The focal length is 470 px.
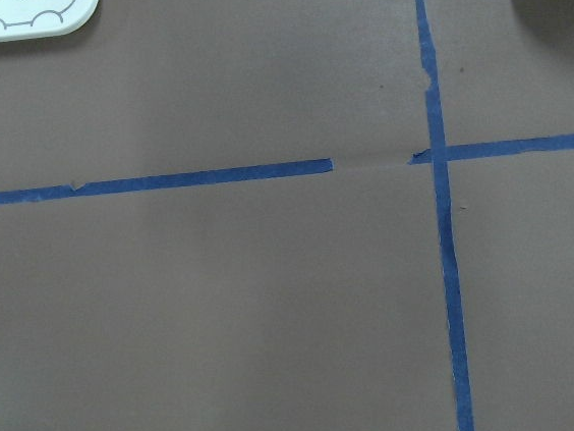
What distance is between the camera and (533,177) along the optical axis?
0.30 metres

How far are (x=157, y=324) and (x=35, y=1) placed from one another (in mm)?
274

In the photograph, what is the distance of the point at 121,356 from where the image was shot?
33.6cm

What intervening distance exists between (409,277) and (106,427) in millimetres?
234

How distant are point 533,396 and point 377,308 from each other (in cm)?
11.0

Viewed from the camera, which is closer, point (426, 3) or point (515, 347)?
point (515, 347)

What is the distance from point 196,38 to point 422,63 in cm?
16.7

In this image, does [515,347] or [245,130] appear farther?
[245,130]

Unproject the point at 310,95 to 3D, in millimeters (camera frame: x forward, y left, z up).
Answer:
(336, -17, 86)

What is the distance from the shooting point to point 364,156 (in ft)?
1.06

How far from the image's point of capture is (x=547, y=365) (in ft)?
0.96

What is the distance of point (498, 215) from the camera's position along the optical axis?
30.6 cm

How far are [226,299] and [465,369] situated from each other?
0.16 m

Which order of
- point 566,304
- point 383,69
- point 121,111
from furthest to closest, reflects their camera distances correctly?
point 121,111
point 383,69
point 566,304

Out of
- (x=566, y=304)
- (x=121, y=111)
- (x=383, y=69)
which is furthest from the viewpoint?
(x=121, y=111)

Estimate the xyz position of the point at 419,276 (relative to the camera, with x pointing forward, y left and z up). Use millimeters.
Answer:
(310, -88, -40)

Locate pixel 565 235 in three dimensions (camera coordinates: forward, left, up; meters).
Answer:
(0.298, -0.179, -0.013)

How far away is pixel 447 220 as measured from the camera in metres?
0.31

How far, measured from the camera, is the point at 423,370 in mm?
303

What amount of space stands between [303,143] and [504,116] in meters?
0.14

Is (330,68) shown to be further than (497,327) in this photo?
Yes

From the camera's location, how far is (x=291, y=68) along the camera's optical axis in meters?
0.34

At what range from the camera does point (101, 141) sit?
0.36m
